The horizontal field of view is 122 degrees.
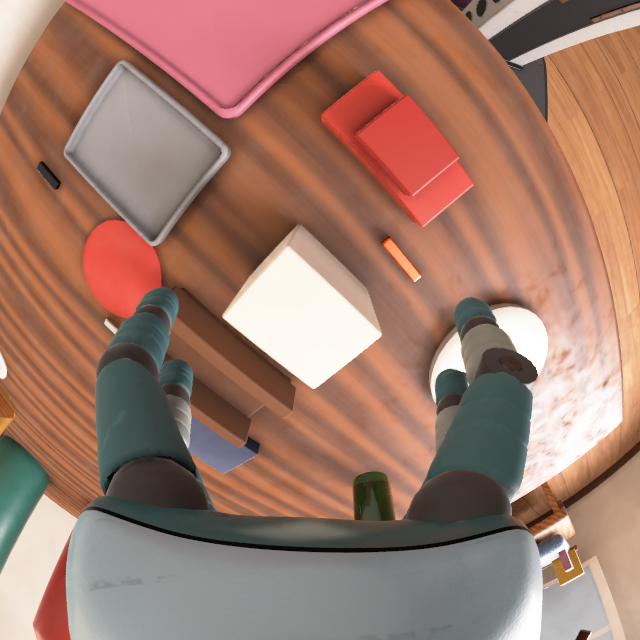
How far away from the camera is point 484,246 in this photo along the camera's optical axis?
0.262 metres

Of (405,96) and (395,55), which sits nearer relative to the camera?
(405,96)

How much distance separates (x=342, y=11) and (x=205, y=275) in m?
0.284

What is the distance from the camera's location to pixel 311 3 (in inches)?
6.15

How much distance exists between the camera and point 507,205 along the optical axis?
0.792ft

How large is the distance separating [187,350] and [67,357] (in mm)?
239

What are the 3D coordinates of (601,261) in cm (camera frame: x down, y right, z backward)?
(-7.4, 35.5, -25.7)

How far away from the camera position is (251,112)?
8.41 inches

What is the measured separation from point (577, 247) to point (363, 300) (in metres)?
0.274

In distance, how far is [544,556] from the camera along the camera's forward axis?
1.230m

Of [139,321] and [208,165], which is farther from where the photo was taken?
[208,165]

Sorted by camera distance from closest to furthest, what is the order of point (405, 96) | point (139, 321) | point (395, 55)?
point (139, 321) < point (405, 96) < point (395, 55)

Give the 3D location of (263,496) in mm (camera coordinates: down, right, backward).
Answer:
(312, -100, -464)

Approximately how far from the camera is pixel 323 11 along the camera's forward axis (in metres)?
0.161

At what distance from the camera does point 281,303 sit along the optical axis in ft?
0.647

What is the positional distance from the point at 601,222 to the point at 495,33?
106.5cm

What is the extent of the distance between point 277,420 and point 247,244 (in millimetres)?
224

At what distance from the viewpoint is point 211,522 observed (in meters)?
0.033

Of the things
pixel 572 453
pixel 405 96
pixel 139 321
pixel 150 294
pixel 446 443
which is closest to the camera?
pixel 446 443

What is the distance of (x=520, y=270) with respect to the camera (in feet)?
0.888

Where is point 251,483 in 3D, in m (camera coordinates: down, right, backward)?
(0.273, -0.115, -0.445)

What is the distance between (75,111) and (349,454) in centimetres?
56.0

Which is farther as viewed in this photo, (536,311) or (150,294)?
(536,311)
